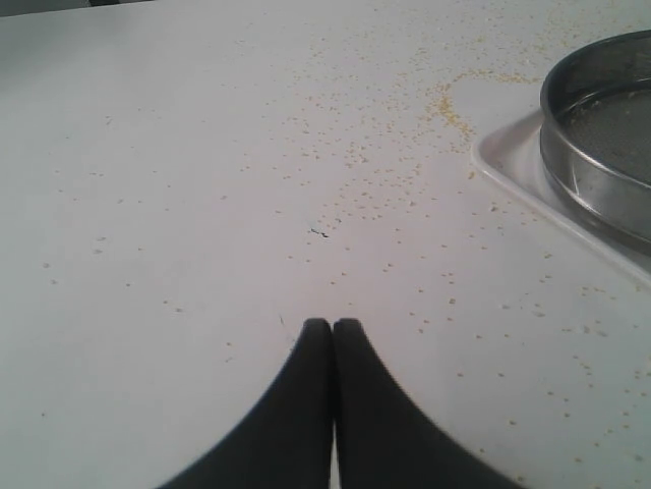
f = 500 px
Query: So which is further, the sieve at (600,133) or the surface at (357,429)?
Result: sieve at (600,133)
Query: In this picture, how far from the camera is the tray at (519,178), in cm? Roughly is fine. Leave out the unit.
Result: 34
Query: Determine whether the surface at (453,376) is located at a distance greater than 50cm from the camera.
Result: no
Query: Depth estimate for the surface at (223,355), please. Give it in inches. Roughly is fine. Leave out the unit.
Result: 11
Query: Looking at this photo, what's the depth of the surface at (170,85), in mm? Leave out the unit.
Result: 494
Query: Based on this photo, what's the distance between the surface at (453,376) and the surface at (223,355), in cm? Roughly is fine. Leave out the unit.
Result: 12
